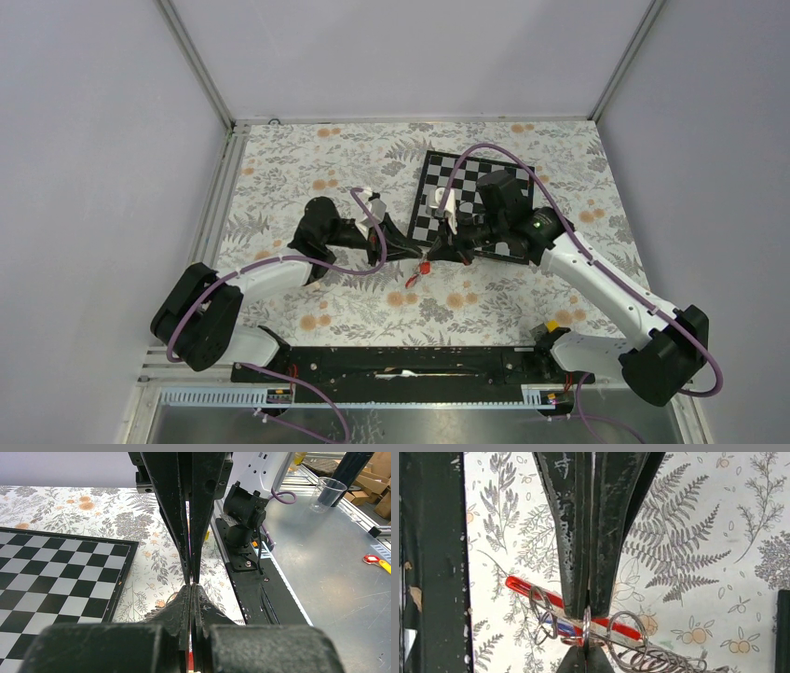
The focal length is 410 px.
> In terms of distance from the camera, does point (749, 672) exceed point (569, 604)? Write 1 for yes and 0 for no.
1
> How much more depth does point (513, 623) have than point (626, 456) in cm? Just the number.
24.5
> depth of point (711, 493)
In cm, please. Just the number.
37.1
